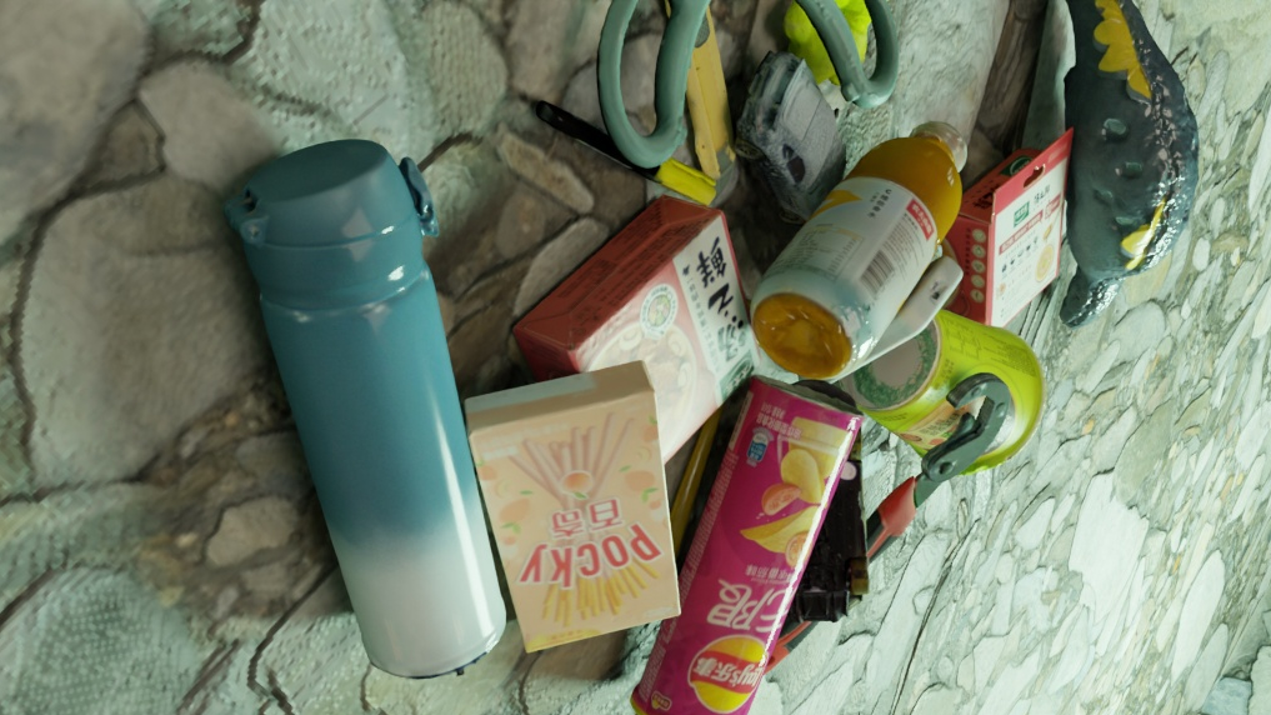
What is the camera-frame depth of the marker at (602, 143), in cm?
54.0
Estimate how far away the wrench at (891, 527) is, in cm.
76.9
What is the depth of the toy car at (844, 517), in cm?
72.0
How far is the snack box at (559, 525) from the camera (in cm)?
55.3
